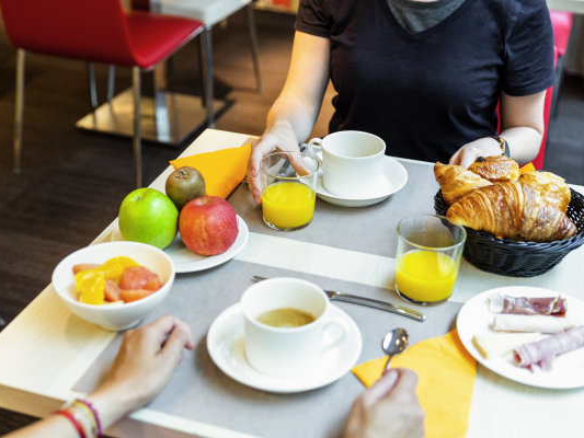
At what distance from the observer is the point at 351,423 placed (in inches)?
30.7

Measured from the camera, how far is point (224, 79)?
3.85m

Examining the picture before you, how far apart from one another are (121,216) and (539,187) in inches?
26.2

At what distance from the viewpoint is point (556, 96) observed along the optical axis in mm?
3167

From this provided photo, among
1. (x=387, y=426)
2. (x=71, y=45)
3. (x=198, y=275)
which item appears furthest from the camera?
(x=71, y=45)

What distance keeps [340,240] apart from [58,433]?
1.87 feet

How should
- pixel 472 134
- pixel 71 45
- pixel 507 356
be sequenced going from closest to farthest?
pixel 507 356
pixel 472 134
pixel 71 45

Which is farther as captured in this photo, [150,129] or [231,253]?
[150,129]

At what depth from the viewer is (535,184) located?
1055 mm

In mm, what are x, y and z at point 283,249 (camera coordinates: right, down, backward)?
(-15, 51, -1149)

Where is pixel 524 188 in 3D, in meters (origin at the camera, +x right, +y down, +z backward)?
(0.35, -0.05, -1.02)

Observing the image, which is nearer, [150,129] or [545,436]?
[545,436]

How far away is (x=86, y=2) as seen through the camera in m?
2.37

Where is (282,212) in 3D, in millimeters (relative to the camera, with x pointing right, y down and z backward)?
(-17, -11, -1179)

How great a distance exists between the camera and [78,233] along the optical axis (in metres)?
2.53

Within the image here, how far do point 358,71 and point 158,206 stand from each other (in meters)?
0.68

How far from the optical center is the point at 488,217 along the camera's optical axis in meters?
1.03

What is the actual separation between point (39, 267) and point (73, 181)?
633 millimetres

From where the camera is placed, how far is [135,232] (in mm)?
1075

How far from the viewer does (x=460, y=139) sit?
160 cm

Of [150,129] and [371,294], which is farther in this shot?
[150,129]

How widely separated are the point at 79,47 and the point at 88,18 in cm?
15

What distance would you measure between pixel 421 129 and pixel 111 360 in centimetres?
97
